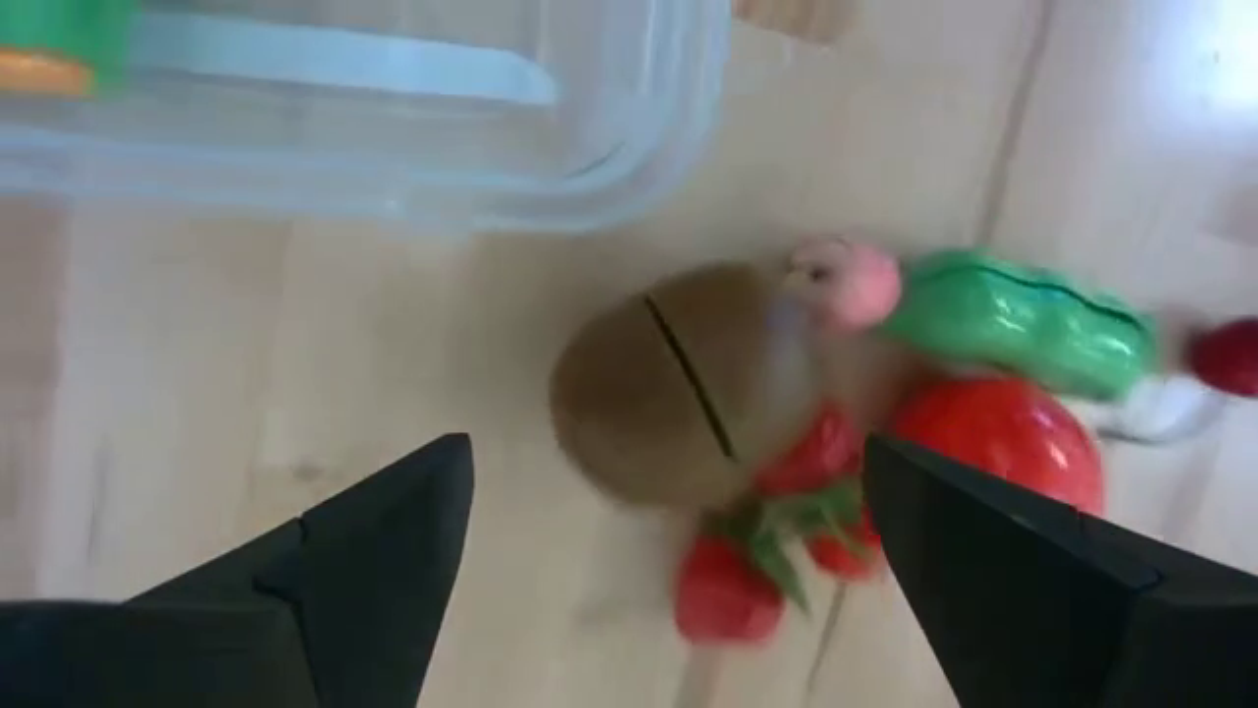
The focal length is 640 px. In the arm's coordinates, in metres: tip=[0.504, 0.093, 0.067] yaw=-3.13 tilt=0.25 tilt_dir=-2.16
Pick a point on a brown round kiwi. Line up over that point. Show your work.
Brown round kiwi: at (677, 394)
Spot straight below the gripper: (655, 417)
Error right in the image ≈ 0.004 m
Error up in the image ≈ 0.005 m
Image right, in the arm's axes = (cos(yaw), sin(yaw)) = (cos(-3.13), sin(-3.13)) = (-1.000, -0.012)
Image up, in the arm's axes = (-sin(yaw), cos(yaw)) = (0.012, -1.000)
Move = error right × image right + error up × image up = 0.004 × (-1.000, -0.012) + 0.005 × (0.012, -1.000) = (-0.004, -0.005) m
New position = tip + move = (0.504, 0.093) + (-0.004, -0.005) = (0.500, 0.088) m
Length of the move = √((-0.004)² + (-0.005)²) = 0.006 m
Already lined up (within 0.02 m)? 0.006 < 0.02, so yes
